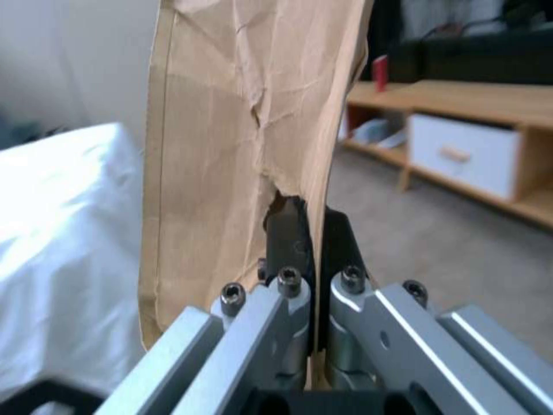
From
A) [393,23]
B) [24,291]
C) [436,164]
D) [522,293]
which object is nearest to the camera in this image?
[24,291]

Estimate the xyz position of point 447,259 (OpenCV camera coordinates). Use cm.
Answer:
(64.1, 15.1, 105.0)

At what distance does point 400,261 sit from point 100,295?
0.992m

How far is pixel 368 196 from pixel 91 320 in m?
1.301

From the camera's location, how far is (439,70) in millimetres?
1432

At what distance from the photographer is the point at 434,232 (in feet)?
3.859

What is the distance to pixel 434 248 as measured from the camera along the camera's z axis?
1.107 meters

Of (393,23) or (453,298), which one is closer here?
(453,298)

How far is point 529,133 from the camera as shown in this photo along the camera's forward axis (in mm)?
886

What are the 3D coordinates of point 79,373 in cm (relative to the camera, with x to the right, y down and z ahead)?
(-37.5, 23.9, 52.7)

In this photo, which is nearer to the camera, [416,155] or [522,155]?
[522,155]

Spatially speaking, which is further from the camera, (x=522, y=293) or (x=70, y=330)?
(x=522, y=293)

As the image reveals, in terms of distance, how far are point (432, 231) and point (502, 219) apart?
269 millimetres

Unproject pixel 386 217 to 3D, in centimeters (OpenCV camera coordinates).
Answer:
(52.1, 4.2, 133.1)

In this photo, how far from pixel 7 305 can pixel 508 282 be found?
1.297m

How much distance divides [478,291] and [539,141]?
401mm

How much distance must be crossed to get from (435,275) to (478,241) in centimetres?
24.4

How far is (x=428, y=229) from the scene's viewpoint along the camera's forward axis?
1196mm

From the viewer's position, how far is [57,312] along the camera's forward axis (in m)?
0.500

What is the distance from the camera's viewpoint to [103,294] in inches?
21.49

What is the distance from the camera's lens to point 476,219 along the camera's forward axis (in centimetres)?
118.1

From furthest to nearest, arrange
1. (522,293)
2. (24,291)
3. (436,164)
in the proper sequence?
1. (436,164)
2. (522,293)
3. (24,291)

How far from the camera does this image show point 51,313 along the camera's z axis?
1.619ft
